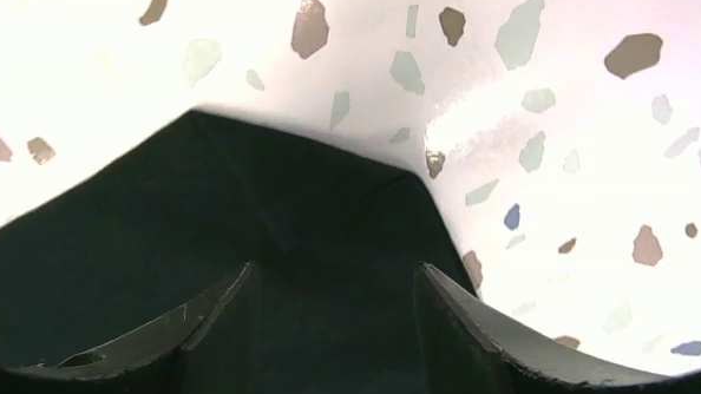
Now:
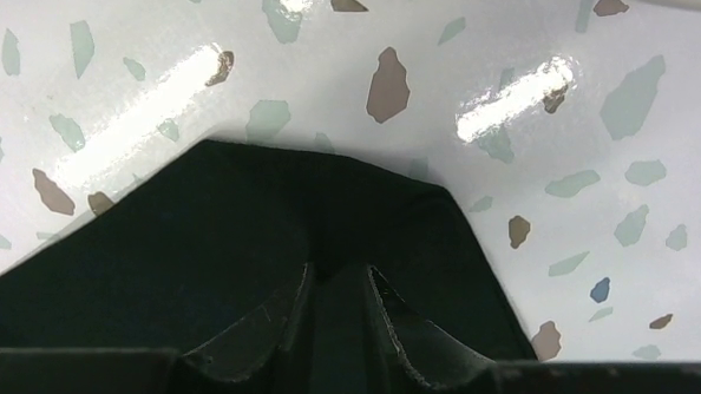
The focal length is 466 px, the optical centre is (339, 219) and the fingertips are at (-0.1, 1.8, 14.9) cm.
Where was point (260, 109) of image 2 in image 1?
[193, 48]
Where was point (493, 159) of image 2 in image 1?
[407, 92]
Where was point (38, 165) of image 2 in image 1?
out of view
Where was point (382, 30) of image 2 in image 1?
out of view
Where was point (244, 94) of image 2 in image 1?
[178, 34]
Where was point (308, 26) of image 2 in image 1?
out of view
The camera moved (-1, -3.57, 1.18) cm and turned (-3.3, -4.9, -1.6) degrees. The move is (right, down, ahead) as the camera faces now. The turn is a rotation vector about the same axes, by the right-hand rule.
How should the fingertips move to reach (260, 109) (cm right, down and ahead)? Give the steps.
In image 1: (193, 48)
Lens distortion: small
Corrected for the turn = (193, 48) rotated by (3.3, 4.9, 1.6) degrees = (238, 18)
Disparity in y = 18 - 109 = -91 px
Pixels from centre = 18 - 219 = -201 px
Depth = (focal length * move down - pixels from centre * move ahead) / disparity = (466 * (-3.57) - (-201) * 1.18) / (-91) = (-1663.62 - (-237.18)) / (-91) = -1426.44 / (-91) = 15.7 cm
Right of the camera = (x - centre x) * depth / focal length = (260 - 339) * 15.7 / 466 = -2.7 cm
Down from the camera = (y - centre y) * depth / focal length = (109 - 219) * 15.7 / 466 = -3.7 cm
Offset = (right, down, depth) - fingertips = (-2.7, -3.7, 15.7) - (-0.1, 1.8, 14.9) = (-2.6, -5.5, 0.8) cm
If I closed now, would that point be between the fingertips? no
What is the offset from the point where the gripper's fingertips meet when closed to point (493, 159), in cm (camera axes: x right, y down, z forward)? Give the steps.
In image 1: (407, 92)
Lens distortion: small
Corrected for the turn = (407, 92) rotated by (3.3, 4.9, 1.6) degrees = (454, 63)
Disparity in y = 63 - 159 = -96 px
Pixels from centre = 63 - 219 = -156 px
Depth = (focal length * move down - pixels from centre * move ahead) / disparity = (466 * (-3.57) - (-156) * 1.18) / (-96) = (-1663.62 - (-184.08)) / (-96) = -1479.54 / (-96) = 15.4 cm
Right of the camera = (x - centre x) * depth / focal length = (493 - 339) * 15.4 / 466 = 5.1 cm
Down from the camera = (y - centre y) * depth / focal length = (159 - 219) * 15.4 / 466 = -2.0 cm
Offset = (right, down, depth) - fingertips = (5.1, -2.0, 15.4) - (-0.1, 1.8, 14.9) = (5.2, -3.8, 0.5) cm
If I closed now, would that point be between the fingertips? no
